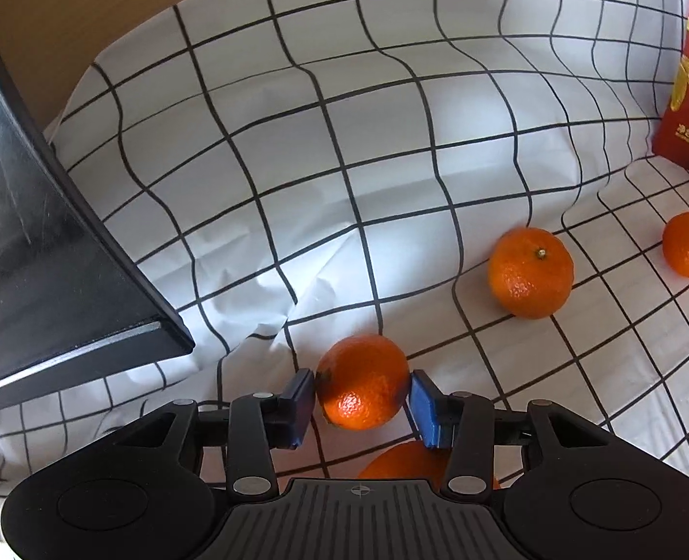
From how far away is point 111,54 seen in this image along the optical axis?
0.434 ft

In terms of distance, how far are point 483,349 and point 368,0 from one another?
204mm

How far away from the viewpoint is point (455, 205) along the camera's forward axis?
17.9 centimetres

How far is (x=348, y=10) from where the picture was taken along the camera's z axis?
16.4cm

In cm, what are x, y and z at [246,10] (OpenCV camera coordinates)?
(-5.3, -14.2, 14.9)

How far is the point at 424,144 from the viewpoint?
0.574 ft

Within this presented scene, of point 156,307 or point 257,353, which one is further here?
point 257,353

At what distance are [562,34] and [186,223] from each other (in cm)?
28.6

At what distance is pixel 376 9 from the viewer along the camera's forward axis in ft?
0.543

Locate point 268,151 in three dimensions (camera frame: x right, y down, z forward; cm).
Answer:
(-3.7, -6.3, 17.0)

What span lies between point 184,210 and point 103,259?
108 millimetres

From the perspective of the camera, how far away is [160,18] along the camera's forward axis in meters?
0.131

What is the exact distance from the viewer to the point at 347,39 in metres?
0.175

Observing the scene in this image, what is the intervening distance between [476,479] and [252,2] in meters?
0.217

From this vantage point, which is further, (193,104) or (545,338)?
(545,338)

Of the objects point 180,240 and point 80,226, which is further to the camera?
point 180,240

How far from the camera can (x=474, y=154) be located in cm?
17.8
